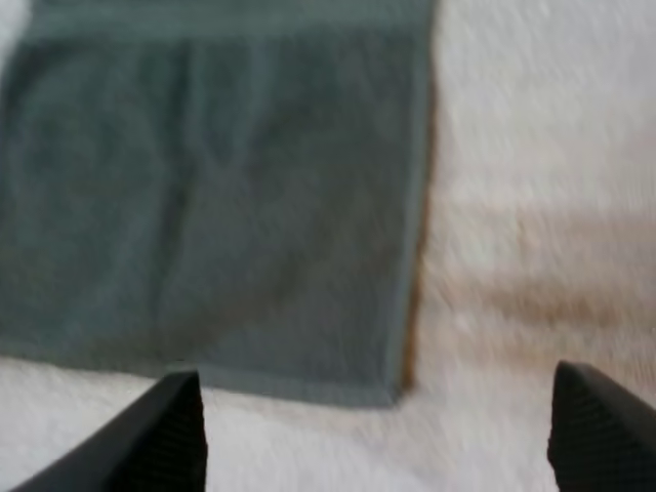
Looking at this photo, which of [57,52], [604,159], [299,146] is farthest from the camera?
[57,52]

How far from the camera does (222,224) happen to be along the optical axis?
0.36 m

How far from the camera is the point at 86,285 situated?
39.1 cm

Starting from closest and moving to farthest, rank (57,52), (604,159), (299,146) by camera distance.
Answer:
(604,159) → (299,146) → (57,52)

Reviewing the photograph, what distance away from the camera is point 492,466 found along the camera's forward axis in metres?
0.31

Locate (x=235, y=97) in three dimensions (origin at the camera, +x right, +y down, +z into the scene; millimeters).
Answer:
(-59, -92, 367)

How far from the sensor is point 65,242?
0.40 metres

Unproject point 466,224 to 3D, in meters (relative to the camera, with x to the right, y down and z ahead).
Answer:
(0.067, -0.016, 0.320)

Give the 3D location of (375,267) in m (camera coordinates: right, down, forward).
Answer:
(0.022, 0.006, 0.334)

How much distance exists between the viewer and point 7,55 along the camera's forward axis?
1.380ft

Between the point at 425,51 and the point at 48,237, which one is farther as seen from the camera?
the point at 48,237

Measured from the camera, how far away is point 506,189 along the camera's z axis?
0.32m

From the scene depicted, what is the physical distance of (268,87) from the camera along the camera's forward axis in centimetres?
36.0

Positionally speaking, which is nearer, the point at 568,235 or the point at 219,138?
the point at 568,235

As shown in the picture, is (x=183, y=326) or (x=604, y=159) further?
(x=183, y=326)

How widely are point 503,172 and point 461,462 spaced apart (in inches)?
5.81

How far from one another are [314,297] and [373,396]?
0.06m

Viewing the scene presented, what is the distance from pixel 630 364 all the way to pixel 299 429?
0.560 ft

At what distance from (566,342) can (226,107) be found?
228 millimetres

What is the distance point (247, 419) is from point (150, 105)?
0.650ft

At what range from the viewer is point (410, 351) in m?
0.33

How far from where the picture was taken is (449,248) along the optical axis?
1.058ft

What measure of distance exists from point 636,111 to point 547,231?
6.9 cm
